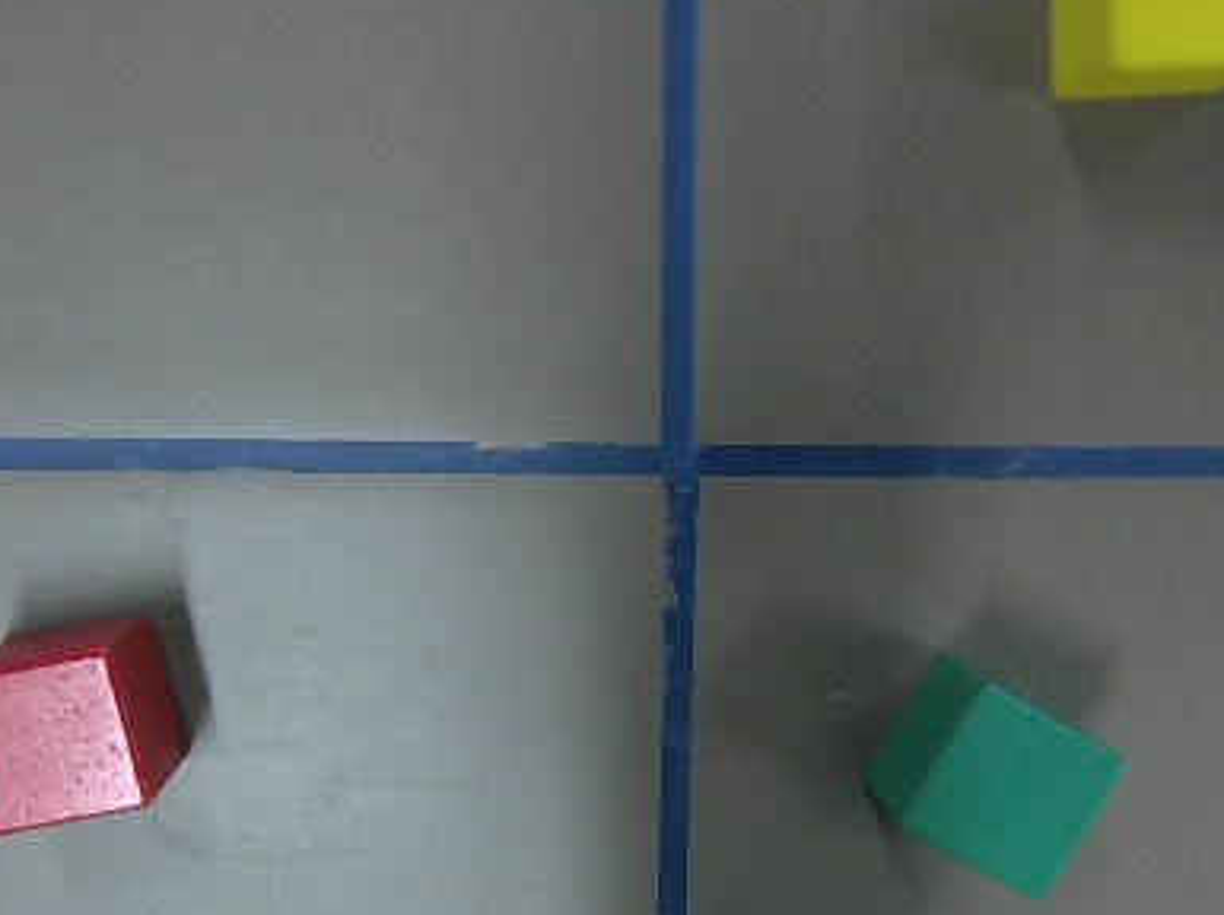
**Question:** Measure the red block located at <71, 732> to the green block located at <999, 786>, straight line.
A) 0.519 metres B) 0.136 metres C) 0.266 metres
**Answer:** C)

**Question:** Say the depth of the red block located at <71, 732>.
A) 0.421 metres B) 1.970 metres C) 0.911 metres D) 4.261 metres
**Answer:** A)

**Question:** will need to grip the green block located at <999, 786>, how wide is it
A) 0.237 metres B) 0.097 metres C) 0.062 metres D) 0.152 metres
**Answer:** C)

